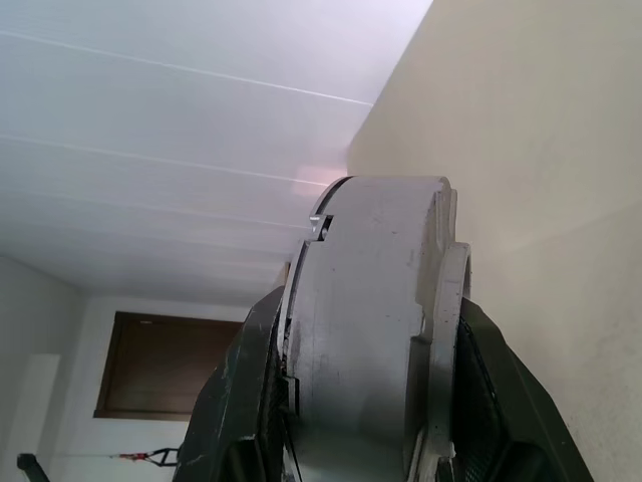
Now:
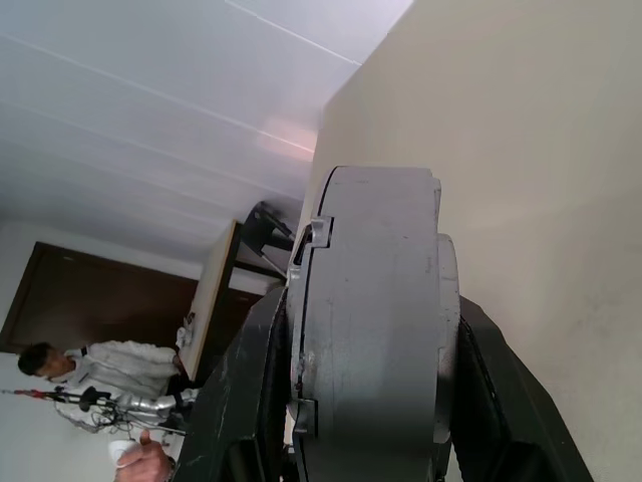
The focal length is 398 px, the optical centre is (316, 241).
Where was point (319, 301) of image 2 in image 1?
moved
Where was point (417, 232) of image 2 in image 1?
moved
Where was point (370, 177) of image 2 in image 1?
moved
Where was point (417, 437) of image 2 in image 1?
on the gripper
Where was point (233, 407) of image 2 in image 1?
on the gripper
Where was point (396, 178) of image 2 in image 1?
moved
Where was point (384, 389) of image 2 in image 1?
moved
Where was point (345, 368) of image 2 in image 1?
moved
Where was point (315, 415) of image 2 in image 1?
on the gripper
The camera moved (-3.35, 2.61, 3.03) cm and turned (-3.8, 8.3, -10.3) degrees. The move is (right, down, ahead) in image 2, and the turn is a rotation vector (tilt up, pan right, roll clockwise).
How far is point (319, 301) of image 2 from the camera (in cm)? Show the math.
Match in image 1: it moved, so can't triangulate
Depth by eye ≈ 7.2 cm
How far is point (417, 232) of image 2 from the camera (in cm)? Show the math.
Match in image 1: it moved, so can't triangulate
Depth by eye ≈ 7.9 cm
